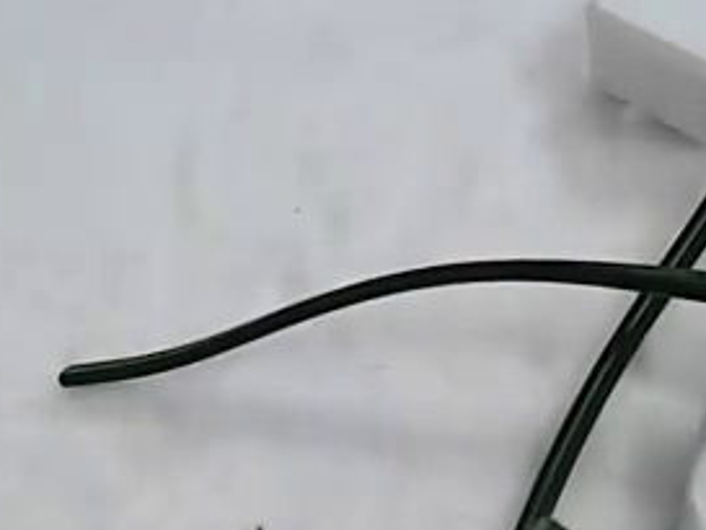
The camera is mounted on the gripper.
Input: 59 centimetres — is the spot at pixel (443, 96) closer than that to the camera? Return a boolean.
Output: true
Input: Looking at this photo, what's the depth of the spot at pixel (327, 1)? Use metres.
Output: 0.267 metres
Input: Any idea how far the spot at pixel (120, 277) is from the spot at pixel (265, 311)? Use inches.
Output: 1.4 inches
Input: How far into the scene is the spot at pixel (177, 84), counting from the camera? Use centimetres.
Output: 26.9 centimetres
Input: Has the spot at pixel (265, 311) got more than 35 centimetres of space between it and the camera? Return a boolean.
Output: false
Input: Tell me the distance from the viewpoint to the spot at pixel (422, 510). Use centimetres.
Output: 19.9 centimetres
